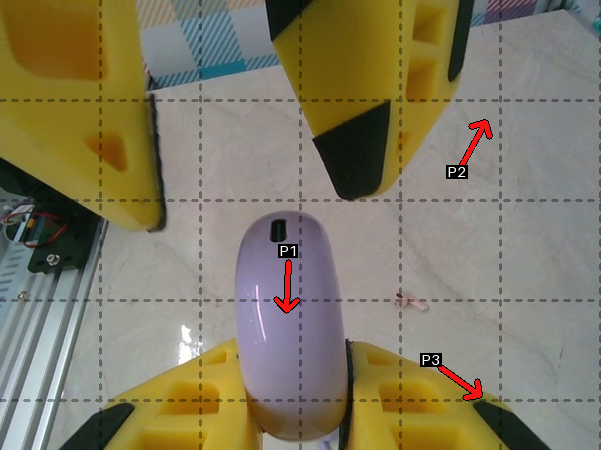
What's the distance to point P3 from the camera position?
approx. 6 cm

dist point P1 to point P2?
approx. 49 cm

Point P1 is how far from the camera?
approx. 6 cm

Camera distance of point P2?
approx. 47 cm

